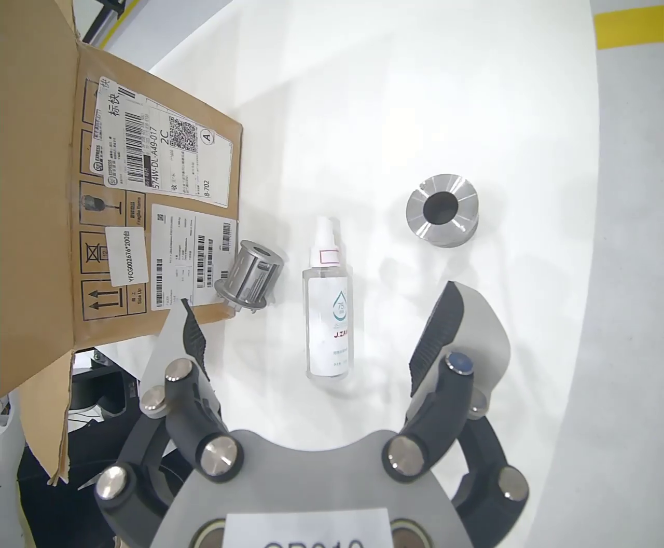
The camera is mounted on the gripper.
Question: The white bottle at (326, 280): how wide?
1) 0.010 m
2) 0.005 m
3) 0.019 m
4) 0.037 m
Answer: 4

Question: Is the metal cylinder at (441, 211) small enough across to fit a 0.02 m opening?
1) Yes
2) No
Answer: 2

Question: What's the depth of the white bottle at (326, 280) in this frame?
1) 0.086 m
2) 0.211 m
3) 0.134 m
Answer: 2

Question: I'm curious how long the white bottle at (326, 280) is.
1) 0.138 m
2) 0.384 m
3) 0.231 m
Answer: 1

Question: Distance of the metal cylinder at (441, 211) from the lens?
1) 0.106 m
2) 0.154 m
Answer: 2

